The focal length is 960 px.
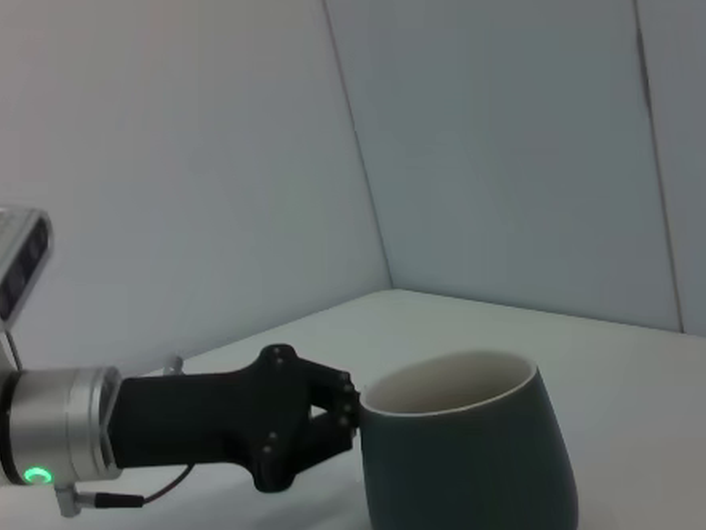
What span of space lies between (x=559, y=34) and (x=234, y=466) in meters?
0.382

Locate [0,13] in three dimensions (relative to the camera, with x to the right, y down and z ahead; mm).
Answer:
(-302, -215, 854)

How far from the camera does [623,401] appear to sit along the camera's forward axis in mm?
589

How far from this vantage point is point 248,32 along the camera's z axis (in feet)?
3.133

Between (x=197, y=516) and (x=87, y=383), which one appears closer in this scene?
(x=87, y=383)

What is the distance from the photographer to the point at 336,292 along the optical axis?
1.019m

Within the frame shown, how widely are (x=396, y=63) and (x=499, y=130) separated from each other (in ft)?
0.482

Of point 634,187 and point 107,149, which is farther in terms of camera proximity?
point 107,149

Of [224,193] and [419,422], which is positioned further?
[224,193]

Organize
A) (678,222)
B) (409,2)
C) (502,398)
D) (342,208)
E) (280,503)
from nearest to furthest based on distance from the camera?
(502,398)
(280,503)
(678,222)
(409,2)
(342,208)

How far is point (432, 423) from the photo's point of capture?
1.343 feet

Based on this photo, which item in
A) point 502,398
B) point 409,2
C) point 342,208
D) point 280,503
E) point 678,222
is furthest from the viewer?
point 342,208

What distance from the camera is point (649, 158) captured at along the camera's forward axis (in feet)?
2.185

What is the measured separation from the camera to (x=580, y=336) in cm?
73.1

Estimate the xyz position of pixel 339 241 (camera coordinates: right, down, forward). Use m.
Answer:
(-0.014, -0.024, 1.016)

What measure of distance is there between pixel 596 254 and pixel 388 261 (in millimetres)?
321

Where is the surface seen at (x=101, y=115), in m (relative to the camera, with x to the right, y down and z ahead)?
(-0.229, -0.136, 0.897)

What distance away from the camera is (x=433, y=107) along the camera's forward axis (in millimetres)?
869

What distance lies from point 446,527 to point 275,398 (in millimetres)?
110

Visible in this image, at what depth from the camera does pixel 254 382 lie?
0.478 meters

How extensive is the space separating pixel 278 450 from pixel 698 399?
26.2cm

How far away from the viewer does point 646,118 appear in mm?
659

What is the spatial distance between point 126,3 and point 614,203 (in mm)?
480
